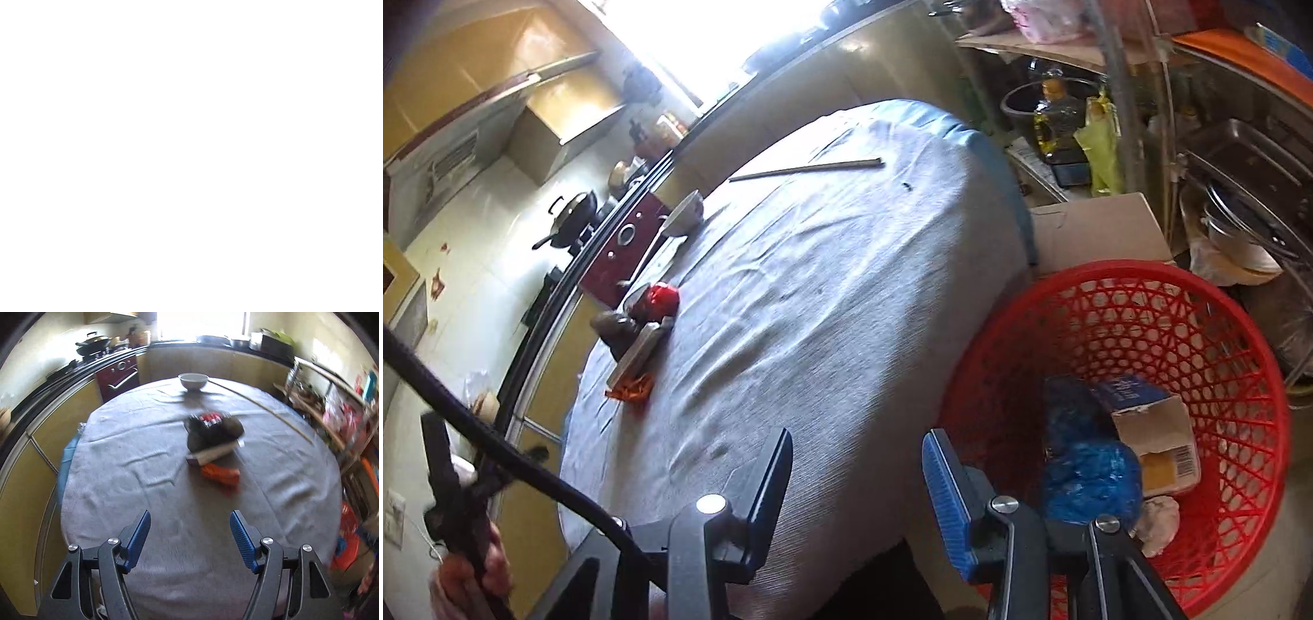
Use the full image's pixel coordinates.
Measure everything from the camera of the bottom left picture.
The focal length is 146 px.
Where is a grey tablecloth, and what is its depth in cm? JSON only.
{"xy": [141, 478], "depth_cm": 26.0}
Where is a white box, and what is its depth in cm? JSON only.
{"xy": [213, 454], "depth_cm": 25.2}
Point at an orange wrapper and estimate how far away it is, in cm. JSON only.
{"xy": [220, 474], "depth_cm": 23.9}
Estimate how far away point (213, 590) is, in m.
0.153
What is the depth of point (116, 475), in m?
0.261
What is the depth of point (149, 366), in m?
1.148
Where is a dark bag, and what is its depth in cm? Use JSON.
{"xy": [213, 432], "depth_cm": 24.2}
